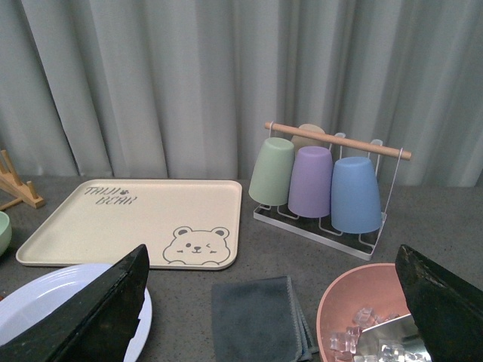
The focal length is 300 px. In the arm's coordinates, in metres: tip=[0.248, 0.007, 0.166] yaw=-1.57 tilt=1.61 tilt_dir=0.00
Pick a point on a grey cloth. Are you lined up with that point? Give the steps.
Grey cloth: pixel (256, 317)
Going straight down, the gripper lands: below the picture
Gap right in the picture: about 0.002 m
Gap up in the picture: about 0.193 m
Picture right, in the arm's axes = (cos(yaw), sin(yaw)) = (cos(-1.57), sin(-1.57)) = (0.001, -1.000)
Picture up, in the arm's axes = (-sin(yaw), cos(yaw)) = (1.000, 0.001)
Move = gap right * picture right + gap up * picture up = 0.002 * (0.001, -1.000) + 0.193 * (1.000, 0.001) = (0.193, -0.002) m
Goal = tip + move = (0.248, 0.007) + (0.193, -0.002) = (0.441, 0.005) m
Length of the move = sqrt(0.193^2 + (-0.002)^2) = 0.193 m
Lined up (within 0.02 m)? 0.193 >= 0.02, so no
